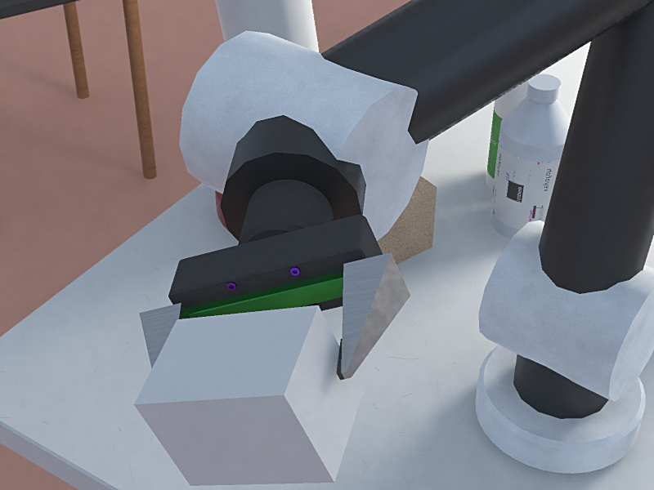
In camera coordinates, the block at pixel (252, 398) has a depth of 45.5cm.
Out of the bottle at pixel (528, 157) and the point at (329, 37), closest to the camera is the bottle at pixel (528, 157).
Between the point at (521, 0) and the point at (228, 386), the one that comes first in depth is the point at (228, 386).
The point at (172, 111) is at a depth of 254.2cm.
